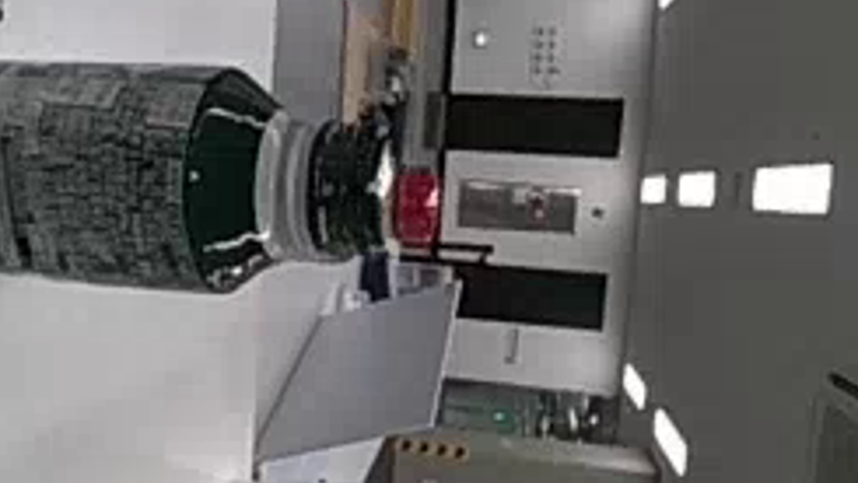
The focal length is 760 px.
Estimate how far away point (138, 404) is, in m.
0.393
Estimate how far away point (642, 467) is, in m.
7.943
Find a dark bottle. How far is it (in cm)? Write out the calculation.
Location: (113, 176)
Edges: (143, 284), (159, 67)
Span in the image = sqrt((159 - 143)^2 + (284 - 67)^2) = 218 px
True span ≈ 6.0 cm
Distance = focal length * true span / span in the image = 760 * 6.0 / 218 = 20.9 cm
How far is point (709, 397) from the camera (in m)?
6.274
